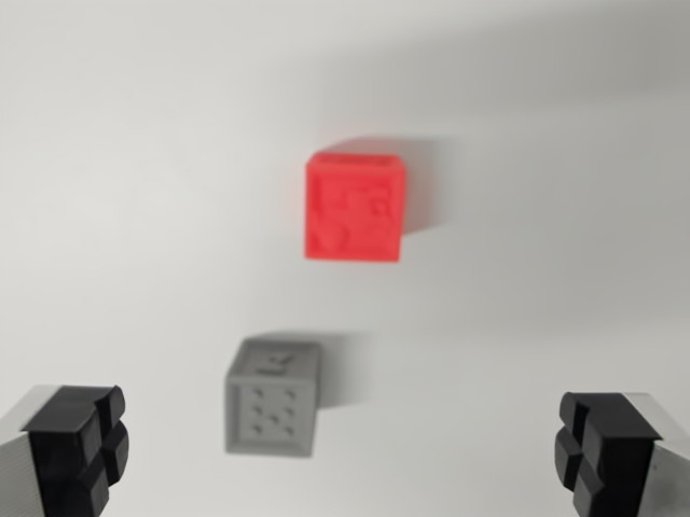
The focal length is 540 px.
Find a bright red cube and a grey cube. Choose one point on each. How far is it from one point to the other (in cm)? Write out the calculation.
Bright red cube: pixel (356, 191), depth ≈ 29.8 cm
Grey cube: pixel (272, 381), depth ≈ 32.9 cm
Difference in the image plane ≈ 12.2 cm
Depth difference = 32.9 − 29.8 = 3.1 cm
Total distance = √(difference in the image plane² + depth difference²) = √(12.2² + 3.1²) = 12.6 cm
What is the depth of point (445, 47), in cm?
32.3
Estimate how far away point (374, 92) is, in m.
0.330
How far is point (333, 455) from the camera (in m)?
0.404
